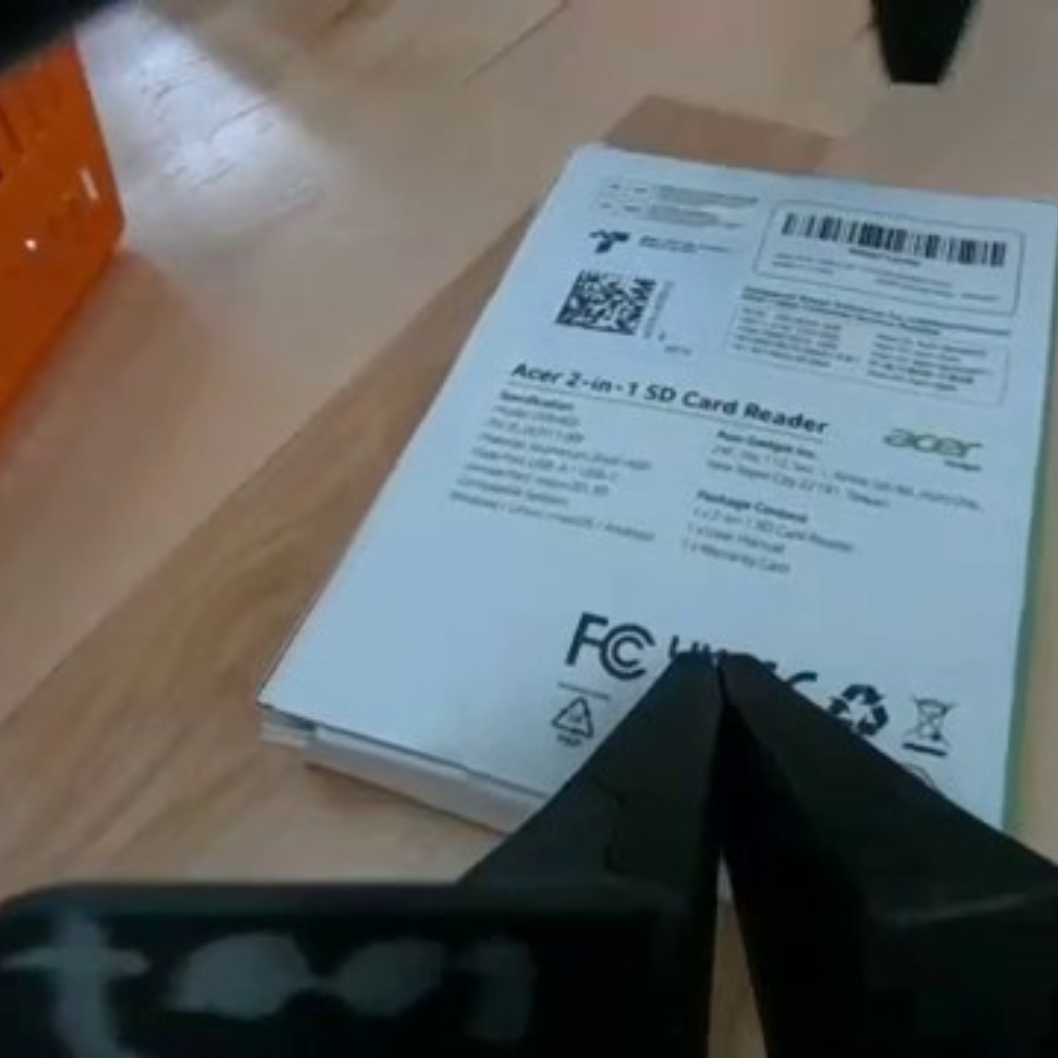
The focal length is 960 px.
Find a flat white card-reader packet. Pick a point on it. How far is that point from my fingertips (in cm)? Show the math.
Where the fingertips would meet: pixel (727, 705), depth ~ 11.0 cm
Flat white card-reader packet: pixel (718, 442), depth ~ 13.3 cm
Ahead = object depth - fingertip depth = 13.3 - 11.0 = 2.3 cm
Right of the fingertips ~ 0.1 cm
Down from the fingertips ~ -3.2 cm
Total distance = sqrt(ahead**2 + right**2 + down**2) = sqrt(2.3**2 + 0.1**2 + (-3.2)**2) = 3.9 cm
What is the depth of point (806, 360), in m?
0.140
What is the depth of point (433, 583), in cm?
12.0
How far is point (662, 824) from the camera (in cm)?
6.7
